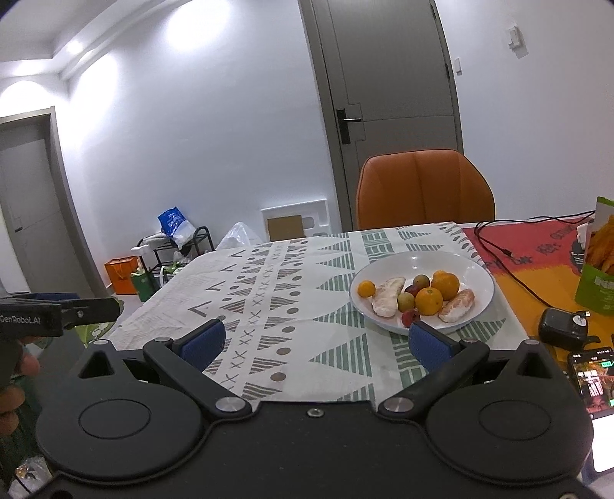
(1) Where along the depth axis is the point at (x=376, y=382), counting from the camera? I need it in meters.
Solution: Roughly 0.282m.
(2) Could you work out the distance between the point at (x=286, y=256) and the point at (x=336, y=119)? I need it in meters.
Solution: Roughly 1.358m.
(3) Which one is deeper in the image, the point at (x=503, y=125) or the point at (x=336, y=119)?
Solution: The point at (x=336, y=119).
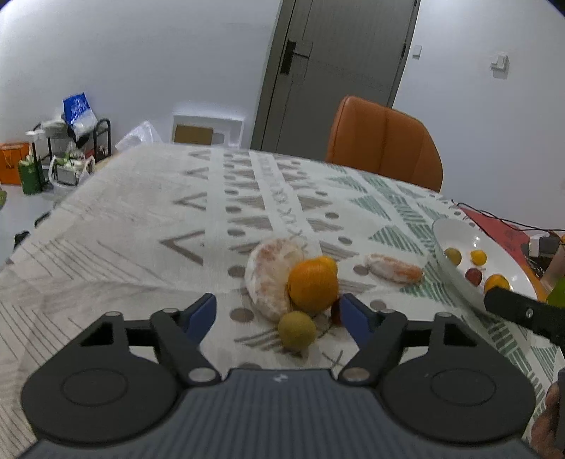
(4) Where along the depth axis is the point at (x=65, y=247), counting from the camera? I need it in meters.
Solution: Roughly 0.187m.
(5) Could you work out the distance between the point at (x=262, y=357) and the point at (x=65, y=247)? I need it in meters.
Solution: Roughly 0.204m.
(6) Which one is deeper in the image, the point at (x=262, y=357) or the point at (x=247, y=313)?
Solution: The point at (x=247, y=313).
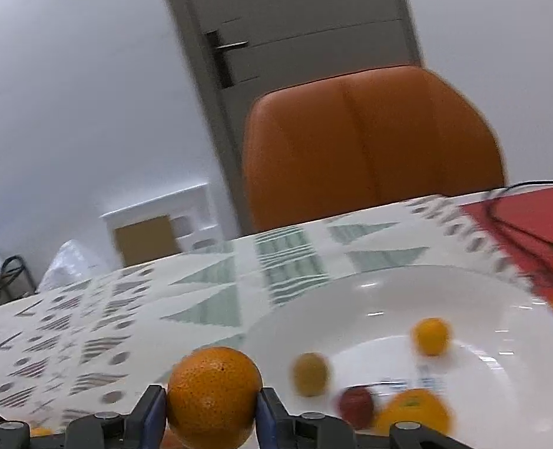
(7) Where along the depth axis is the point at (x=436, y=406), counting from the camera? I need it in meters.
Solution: Roughly 0.191m.
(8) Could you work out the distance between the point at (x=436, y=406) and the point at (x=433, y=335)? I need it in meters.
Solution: Roughly 0.072m.
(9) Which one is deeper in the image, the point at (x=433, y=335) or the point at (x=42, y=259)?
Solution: The point at (x=42, y=259).
